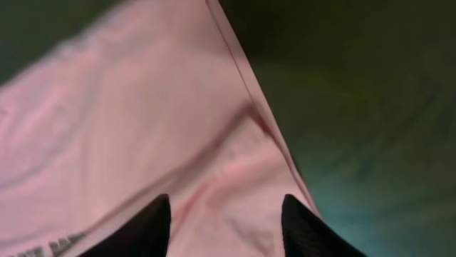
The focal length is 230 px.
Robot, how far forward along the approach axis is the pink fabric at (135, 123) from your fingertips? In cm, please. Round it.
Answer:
16
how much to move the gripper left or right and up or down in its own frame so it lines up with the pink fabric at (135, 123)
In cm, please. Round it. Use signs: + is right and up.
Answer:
[-10, -3]
